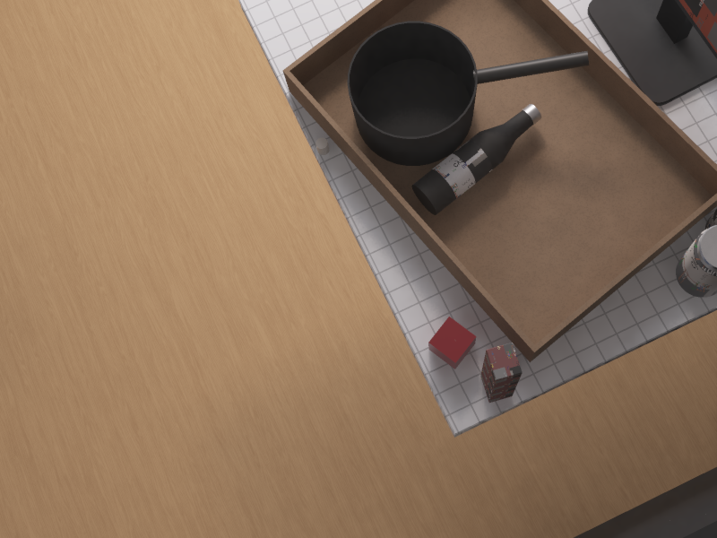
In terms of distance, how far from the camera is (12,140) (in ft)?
8.94

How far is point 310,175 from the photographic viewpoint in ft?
8.62

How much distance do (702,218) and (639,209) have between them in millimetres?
96

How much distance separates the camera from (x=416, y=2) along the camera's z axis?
1.70 m

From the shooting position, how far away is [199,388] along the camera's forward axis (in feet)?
8.16

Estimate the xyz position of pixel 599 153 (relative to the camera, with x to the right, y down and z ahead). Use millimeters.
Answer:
(385, -184, 1595)

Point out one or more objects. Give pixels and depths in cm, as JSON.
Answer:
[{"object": "box", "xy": [500, 372], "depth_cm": 131.6}, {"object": "bottle", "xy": [471, 161], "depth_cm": 154.5}]

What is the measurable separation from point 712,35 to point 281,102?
4.657 ft

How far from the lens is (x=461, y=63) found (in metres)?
1.60

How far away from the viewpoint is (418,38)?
1601 mm

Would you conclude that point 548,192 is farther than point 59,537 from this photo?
No

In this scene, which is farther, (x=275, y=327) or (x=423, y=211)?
(x=275, y=327)

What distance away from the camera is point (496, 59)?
65.20 inches

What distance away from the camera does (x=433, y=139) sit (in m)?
1.52

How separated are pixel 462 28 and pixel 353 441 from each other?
1.12m

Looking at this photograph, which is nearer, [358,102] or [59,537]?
[358,102]

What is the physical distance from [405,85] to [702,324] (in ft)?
3.86

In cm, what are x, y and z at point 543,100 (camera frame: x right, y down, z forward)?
(30.2, -27.4, 162.8)
